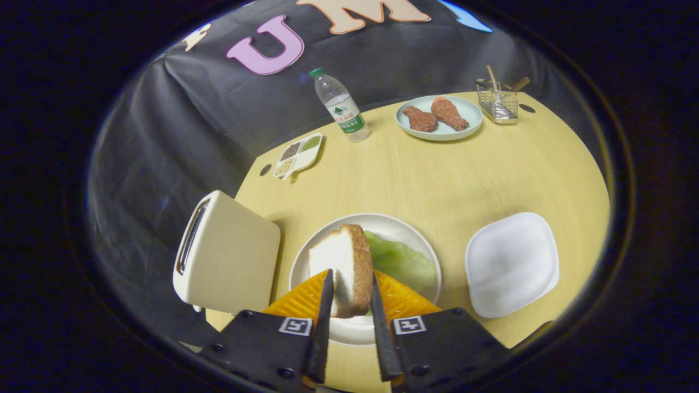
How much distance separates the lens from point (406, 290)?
0.339 ft

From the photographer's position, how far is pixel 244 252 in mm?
231

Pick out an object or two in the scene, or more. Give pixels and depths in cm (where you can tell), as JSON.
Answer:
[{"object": "wire holder", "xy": [497, 101]}, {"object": "leafy greens", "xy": [404, 262], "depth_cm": 19.8}, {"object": "pale green plate", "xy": [469, 117], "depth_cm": 30.3}, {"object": "yellow desk", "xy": [437, 180], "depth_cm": 26.3}, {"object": "round white plate", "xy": [301, 268], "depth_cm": 23.3}, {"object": "cream toaster", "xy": [226, 254], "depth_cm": 20.0}]

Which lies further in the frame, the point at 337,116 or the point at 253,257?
the point at 337,116

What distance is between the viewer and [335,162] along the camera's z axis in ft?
1.312

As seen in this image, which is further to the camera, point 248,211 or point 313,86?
point 313,86

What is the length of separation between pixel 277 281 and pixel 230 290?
10.2cm

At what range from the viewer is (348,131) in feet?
1.284

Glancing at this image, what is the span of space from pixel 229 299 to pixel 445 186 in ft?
1.259

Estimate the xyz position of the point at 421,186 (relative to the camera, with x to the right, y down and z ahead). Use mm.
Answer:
(106, -31, 269)

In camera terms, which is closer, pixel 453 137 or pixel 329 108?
pixel 453 137

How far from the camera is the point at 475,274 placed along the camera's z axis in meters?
0.161

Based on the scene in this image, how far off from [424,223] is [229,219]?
0.285 meters

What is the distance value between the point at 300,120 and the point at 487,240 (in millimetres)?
704

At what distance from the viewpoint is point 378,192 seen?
0.300 meters

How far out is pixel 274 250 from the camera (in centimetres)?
28.9

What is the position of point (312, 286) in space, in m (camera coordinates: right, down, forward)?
(-0.029, 0.065, 0.109)

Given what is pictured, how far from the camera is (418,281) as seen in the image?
0.590 ft
